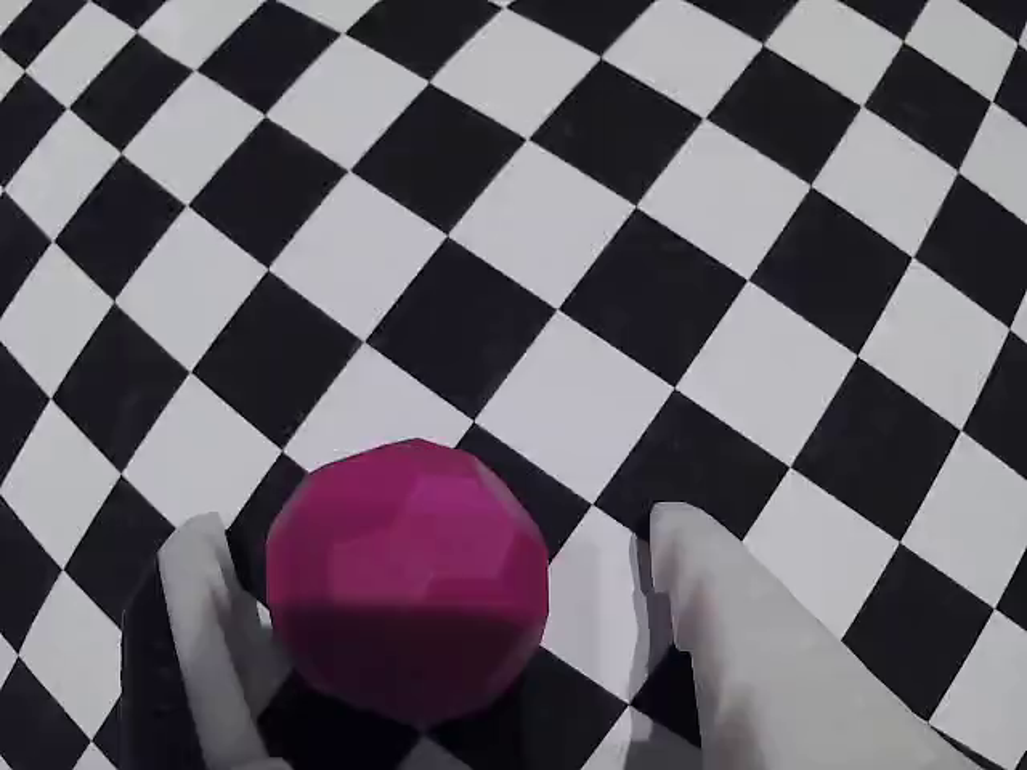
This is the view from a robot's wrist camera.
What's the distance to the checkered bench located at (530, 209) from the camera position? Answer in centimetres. It's roughly 13 cm from the lens.
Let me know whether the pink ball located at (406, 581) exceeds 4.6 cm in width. nope
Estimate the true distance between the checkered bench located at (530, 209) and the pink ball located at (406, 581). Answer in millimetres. My estimate is 65 mm.
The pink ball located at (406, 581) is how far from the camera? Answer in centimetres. It's about 9 cm away.
